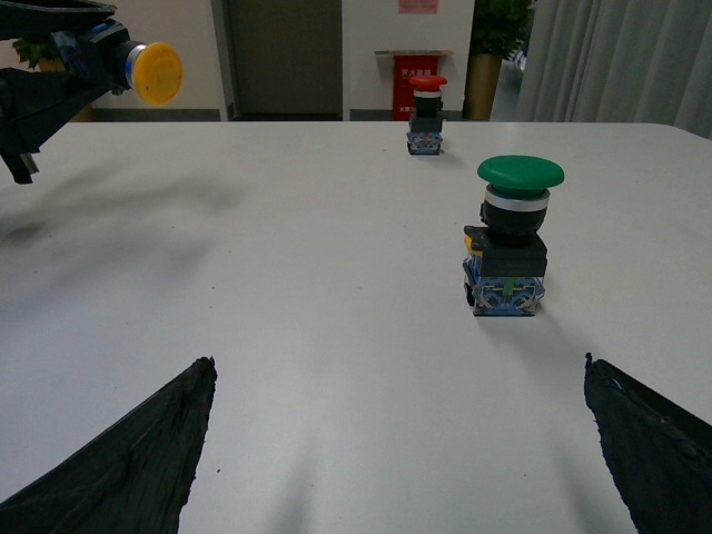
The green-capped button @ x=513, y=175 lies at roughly 20 centimetres from the camera.
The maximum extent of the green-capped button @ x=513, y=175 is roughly 4 centimetres.
